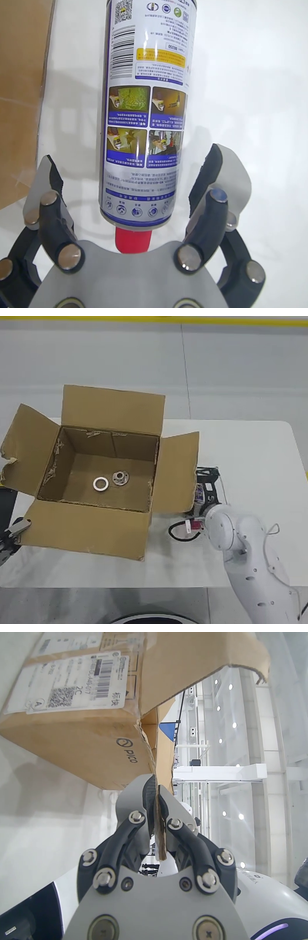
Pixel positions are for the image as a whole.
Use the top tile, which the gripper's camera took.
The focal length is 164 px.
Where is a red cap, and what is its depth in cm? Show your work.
Location: (132, 238)
Edge pixels: (115, 239), (150, 243)
Size in pixels = sqrt((150 - 115)**2 + (243 - 239)**2) = 35 px
True size ~ 3.1 cm
Distance from the camera = focal length * true size / size in pixels = 164 * 3.1 / 35 = 14.5 cm
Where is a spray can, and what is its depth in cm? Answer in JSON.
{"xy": [146, 97], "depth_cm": 9.9}
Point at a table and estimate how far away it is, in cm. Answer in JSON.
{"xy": [278, 97], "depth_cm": 13.8}
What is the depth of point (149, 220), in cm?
11.6
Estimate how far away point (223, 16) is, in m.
0.139
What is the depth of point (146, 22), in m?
0.091
